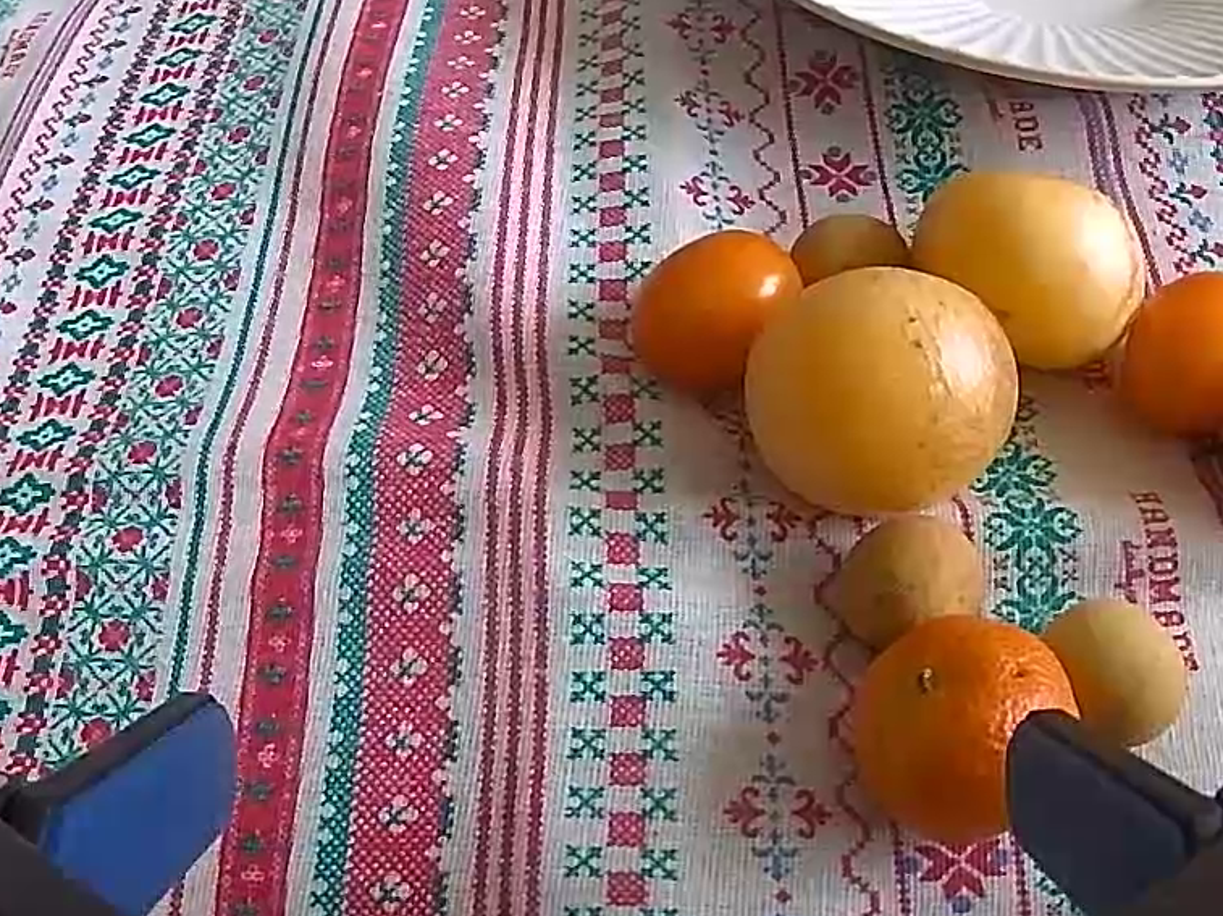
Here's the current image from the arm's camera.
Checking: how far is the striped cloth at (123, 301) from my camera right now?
11.5 inches
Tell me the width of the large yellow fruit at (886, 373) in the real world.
2.0 inches
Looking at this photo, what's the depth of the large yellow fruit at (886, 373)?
8.1 inches
